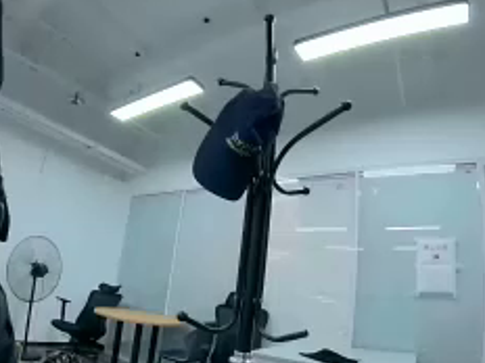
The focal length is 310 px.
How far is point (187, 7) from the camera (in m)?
2.916
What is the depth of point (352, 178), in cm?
295.8
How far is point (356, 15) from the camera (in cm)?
264.8
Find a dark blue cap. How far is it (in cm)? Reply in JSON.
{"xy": [247, 124], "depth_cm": 57.7}
